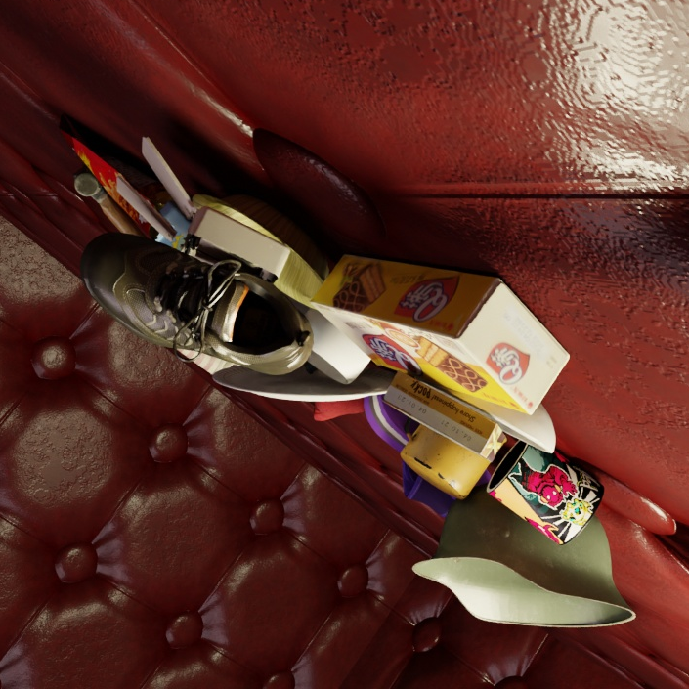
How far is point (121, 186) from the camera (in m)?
1.094
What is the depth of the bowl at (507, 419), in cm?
87.0
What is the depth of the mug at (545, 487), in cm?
100.8
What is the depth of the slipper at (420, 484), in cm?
121.6
